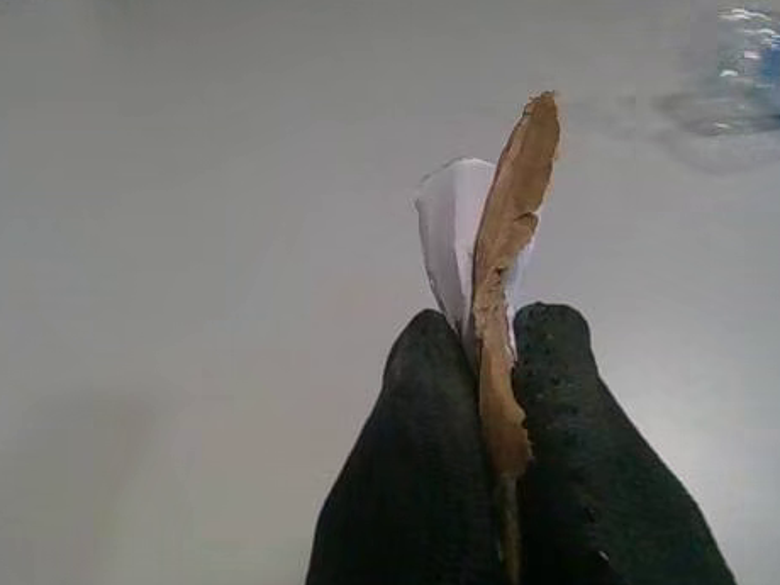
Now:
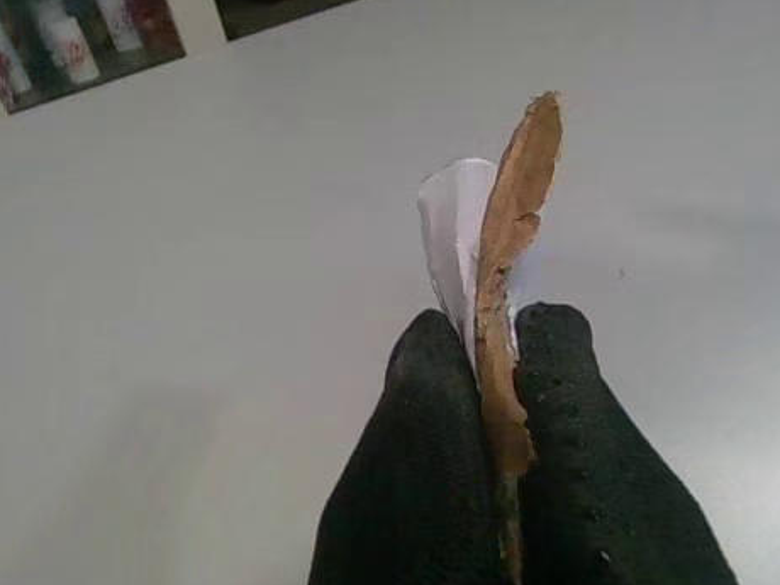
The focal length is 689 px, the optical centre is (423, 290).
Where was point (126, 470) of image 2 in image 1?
out of view
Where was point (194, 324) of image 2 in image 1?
out of view
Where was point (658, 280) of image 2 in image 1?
[328, 162]
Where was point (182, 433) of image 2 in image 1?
out of view
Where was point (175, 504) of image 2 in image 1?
out of view
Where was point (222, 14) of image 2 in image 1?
out of view
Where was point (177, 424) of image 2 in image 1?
out of view
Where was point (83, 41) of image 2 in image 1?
out of view
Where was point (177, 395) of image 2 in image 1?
out of view
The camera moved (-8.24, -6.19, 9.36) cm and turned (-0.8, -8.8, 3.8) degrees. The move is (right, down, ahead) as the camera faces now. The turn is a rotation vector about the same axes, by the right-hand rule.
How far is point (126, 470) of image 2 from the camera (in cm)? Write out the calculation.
Same point in image 1: out of view, so can't triangulate
Depth by eye ≈ 21.2 cm
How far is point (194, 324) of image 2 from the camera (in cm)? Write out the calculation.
Same point in image 1: out of view, so can't triangulate
Depth by eye ≈ 26.7 cm
